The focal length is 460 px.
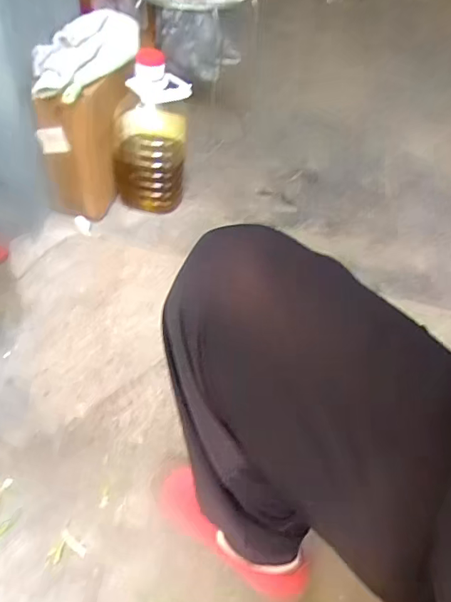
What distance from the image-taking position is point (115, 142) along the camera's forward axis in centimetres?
94.1

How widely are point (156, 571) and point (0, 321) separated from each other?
520 millimetres

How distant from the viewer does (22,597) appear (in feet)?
1.781

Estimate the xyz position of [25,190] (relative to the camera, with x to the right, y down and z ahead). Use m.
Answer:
(-0.404, -0.224, 0.934)

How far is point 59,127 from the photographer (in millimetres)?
836

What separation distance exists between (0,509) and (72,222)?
1.885 ft

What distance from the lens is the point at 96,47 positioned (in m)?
0.948

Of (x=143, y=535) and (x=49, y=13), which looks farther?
(x=49, y=13)

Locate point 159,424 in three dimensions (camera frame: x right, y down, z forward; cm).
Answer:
(-10.1, 18.9, 70.8)

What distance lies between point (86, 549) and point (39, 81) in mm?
762

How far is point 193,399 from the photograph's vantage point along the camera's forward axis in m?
0.354

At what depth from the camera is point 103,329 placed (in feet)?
2.636

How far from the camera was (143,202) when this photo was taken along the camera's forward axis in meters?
1.036

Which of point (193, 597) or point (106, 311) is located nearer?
point (193, 597)

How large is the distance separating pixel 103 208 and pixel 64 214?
81 mm

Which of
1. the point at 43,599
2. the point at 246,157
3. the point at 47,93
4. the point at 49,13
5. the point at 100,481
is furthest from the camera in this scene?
the point at 246,157

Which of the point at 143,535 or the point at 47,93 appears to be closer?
the point at 143,535

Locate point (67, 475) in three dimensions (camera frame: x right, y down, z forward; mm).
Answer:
(-225, 248, 656)

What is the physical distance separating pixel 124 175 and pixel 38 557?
719 millimetres

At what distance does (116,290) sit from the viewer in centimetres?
85.8

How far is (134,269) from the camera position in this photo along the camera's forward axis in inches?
35.78

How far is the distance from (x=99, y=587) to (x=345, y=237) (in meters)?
0.840

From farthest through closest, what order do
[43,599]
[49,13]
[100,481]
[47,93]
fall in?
[49,13], [47,93], [100,481], [43,599]
